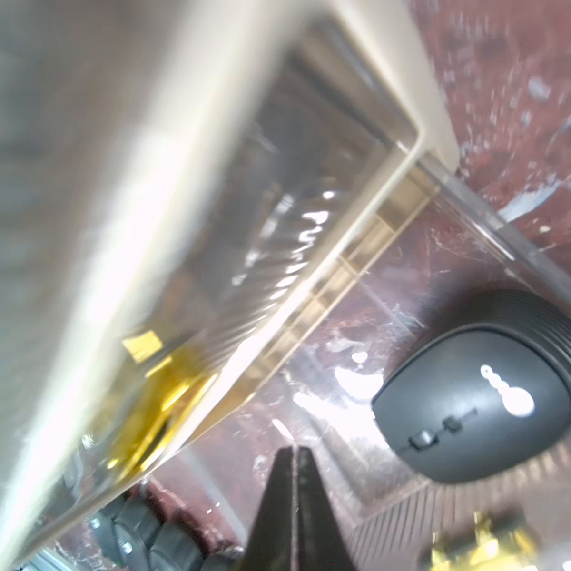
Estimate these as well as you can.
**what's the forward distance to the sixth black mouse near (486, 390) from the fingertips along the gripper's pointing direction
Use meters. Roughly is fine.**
The sixth black mouse near (486, 390) is 0.03 meters ahead.

